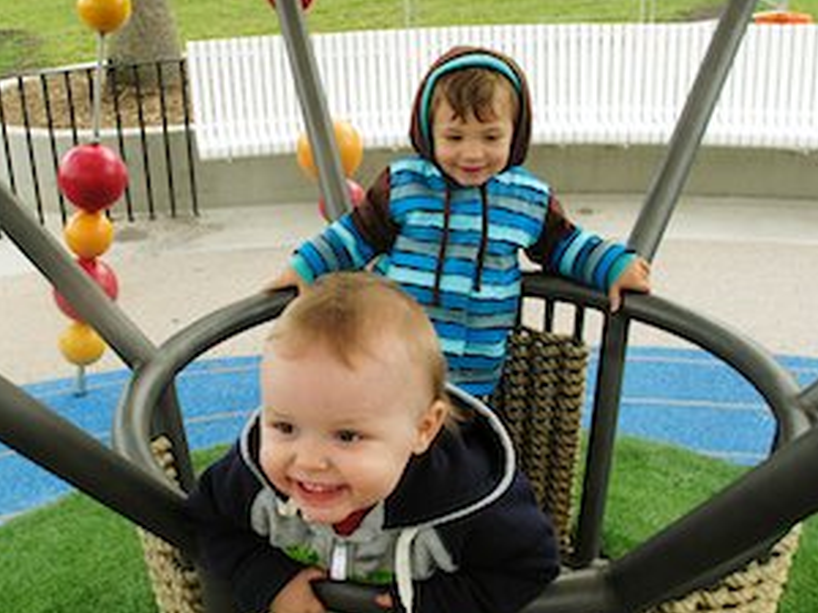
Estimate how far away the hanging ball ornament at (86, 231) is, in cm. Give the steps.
Edge pixels: (64, 234), (114, 234)
Real size ≈ 14.7 cm
Apparent size = 114 − 64 = 50 px
Focal length ≈ 1170 px
Depth = focal length × real size / apparent size = 1170 × 14.7 / 50 = 344.0 cm
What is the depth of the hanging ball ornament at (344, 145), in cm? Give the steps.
Edge pixels: (295, 149), (363, 149)
Real size ≈ 21.2 cm
Apparent size = 363 − 295 = 68 px
Depth = focal length × real size / apparent size = 1170 × 21.2 / 68 = 364.8 cm
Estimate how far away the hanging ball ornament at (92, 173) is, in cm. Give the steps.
Edge pixels: (92, 142), (92, 213)
Real size ≈ 20.3 cm
Apparent size = 213 − 142 = 71 px
Depth = focal length × real size / apparent size = 1170 × 20.3 / 71 = 334.5 cm
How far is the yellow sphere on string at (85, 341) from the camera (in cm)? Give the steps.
Edge pixels: (63, 330), (98, 360)
Real size ≈ 14.2 cm
Apparent size = √((98 − 63)² + (360 − 330)²) = 46 px
Depth = focal length × real size / apparent size = 1170 × 14.2 / 46 = 361.2 cm
